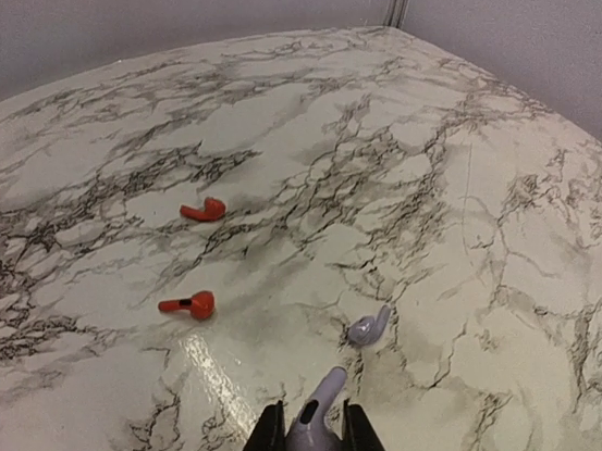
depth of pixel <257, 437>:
74 millimetres
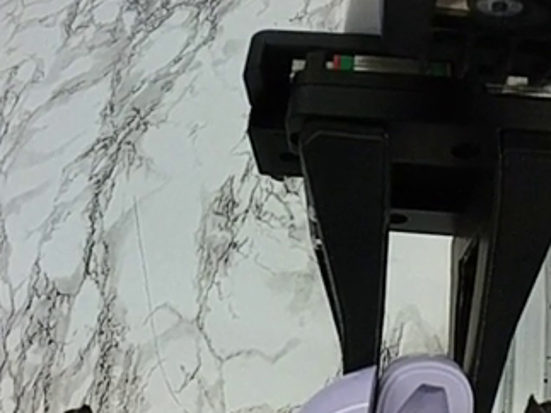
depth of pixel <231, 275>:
429 millimetres
